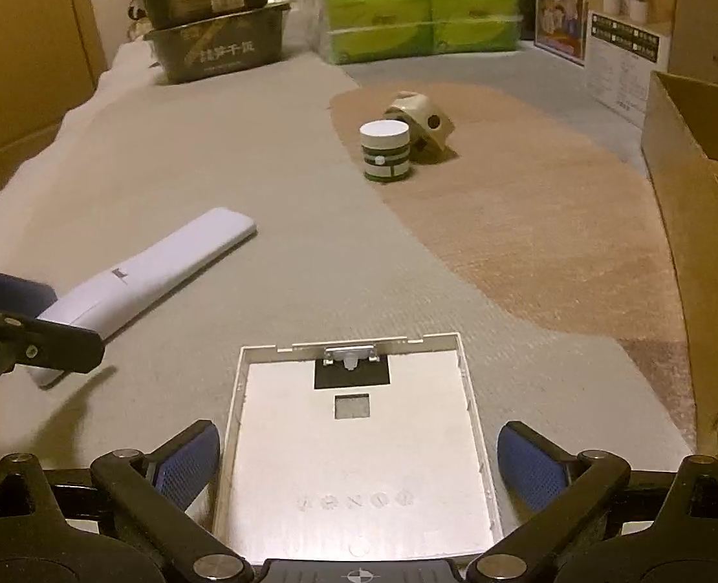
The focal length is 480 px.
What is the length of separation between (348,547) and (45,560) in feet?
0.327

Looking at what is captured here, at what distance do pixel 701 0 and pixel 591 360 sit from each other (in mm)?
340

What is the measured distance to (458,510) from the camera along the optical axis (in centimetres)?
13.7

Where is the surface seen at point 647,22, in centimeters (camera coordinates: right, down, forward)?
(24.5, -23.3, 31.2)

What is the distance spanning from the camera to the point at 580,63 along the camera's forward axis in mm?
534

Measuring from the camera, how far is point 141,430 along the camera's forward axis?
17.1cm

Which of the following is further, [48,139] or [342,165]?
[48,139]

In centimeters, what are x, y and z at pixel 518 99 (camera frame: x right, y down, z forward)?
(15.3, -18.6, 42.3)

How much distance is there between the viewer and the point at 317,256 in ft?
0.810

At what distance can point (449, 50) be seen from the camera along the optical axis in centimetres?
57.0

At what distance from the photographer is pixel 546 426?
159 mm

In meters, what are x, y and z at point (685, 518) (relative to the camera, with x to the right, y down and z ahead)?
(0.053, 0.036, 0.058)

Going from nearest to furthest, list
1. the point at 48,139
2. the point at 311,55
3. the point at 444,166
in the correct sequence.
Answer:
the point at 444,166, the point at 311,55, the point at 48,139

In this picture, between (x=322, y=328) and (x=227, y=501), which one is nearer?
(x=227, y=501)

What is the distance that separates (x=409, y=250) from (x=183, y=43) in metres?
0.510

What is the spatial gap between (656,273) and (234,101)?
43.3 centimetres

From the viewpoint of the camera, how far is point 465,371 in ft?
0.579

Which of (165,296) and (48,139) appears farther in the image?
(48,139)

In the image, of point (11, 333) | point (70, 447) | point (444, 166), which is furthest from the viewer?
point (444, 166)

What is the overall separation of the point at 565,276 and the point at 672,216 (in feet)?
0.273

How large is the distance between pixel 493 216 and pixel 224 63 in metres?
0.495

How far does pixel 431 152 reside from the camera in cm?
33.3

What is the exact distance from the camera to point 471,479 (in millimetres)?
145
